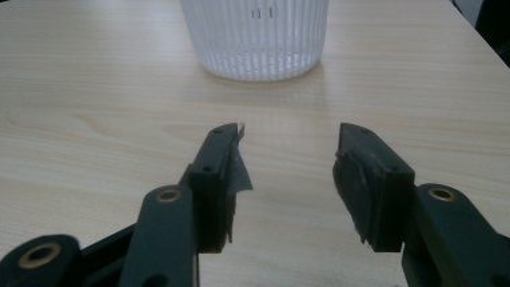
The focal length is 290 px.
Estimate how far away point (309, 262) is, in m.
0.16
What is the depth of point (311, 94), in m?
0.29
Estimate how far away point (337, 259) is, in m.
0.16
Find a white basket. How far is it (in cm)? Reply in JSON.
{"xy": [255, 7], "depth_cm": 26.2}
